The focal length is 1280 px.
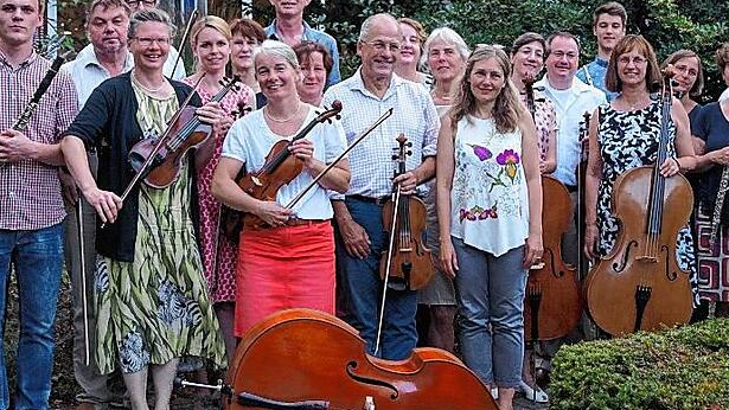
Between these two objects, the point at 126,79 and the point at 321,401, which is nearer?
the point at 321,401

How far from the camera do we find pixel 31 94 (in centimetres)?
541

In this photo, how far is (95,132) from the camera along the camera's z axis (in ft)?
17.7

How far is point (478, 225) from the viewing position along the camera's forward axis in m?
6.05

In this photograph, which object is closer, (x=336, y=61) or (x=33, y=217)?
(x=33, y=217)

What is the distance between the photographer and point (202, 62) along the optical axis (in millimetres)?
6088

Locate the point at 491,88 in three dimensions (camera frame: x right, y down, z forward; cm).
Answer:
(60, -55, 607)

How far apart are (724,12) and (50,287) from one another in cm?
613

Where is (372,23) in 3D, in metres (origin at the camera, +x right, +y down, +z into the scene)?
(0.04, -0.86, 6.10)

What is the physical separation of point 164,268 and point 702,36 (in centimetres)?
512

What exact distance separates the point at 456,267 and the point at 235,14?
6.06 metres

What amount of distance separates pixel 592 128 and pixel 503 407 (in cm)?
158

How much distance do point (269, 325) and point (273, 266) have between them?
0.91 m

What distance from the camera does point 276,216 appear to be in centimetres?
547

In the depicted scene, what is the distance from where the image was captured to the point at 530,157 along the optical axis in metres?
6.13

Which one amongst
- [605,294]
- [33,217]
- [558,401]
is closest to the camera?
[558,401]

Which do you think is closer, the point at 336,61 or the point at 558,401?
the point at 558,401

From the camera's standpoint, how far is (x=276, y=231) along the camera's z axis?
5551mm

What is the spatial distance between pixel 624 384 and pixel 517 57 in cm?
349

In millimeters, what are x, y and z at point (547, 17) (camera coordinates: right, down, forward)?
(1353, -1392, 9497)

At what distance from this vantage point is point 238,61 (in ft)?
21.5

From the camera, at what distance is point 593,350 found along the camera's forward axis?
14.2 feet

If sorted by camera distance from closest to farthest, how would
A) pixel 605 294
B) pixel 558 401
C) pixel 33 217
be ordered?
pixel 558 401
pixel 33 217
pixel 605 294
